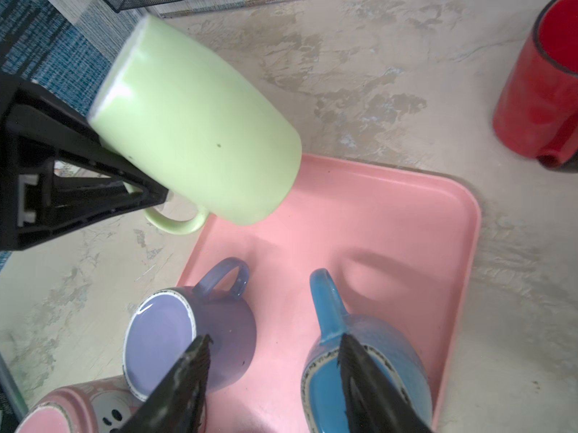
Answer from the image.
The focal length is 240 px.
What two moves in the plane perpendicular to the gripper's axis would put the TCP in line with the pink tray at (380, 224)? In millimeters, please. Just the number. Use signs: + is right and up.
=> [107, -29]
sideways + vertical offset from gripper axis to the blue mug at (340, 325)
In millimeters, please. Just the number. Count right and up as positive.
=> [40, -32]
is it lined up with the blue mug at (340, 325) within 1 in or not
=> no
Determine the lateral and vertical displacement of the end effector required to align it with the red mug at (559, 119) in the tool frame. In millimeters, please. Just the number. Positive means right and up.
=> [203, 66]
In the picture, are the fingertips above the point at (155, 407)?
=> yes
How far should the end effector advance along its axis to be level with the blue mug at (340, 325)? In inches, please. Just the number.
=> 1.5
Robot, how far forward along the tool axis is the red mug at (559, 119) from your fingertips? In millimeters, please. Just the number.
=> 117
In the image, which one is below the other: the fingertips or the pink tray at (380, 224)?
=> the fingertips
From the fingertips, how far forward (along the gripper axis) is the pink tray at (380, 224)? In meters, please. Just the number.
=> 0.146
